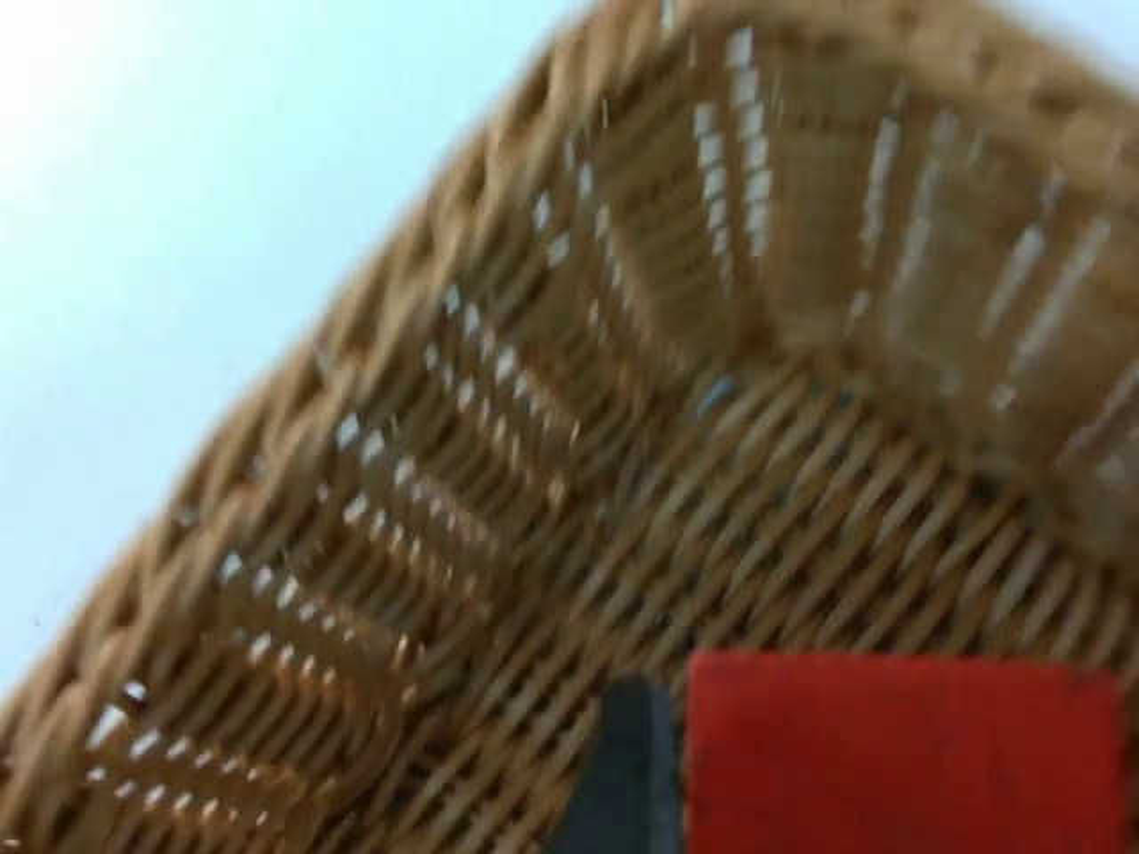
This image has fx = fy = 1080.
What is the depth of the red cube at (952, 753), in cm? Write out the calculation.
Physical span ≈ 4.9 cm
Opposite edges: (687, 753), (1125, 753)
Span in the image = 1125 − 687 = 438 px
Depth = focal length × physical span ÷ span in the image = 1080 × 4.9 ÷ 438 = 12.1 cm
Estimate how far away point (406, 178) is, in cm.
23.1
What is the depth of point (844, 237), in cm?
17.2
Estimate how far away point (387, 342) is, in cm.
14.8
